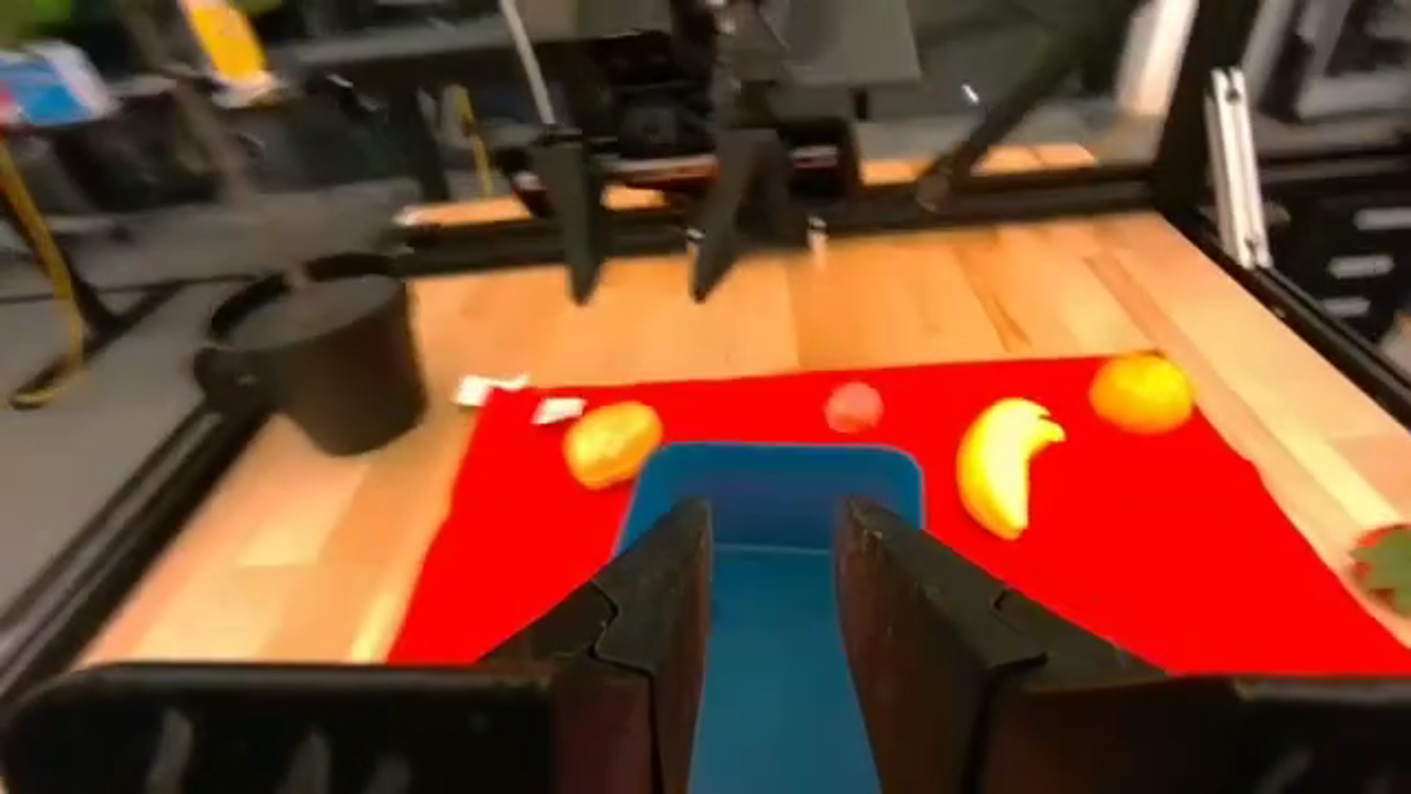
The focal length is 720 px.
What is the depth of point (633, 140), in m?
0.36
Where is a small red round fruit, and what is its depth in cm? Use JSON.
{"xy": [854, 400], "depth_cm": 42.9}
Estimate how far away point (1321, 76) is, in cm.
278.4
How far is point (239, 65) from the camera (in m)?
1.76
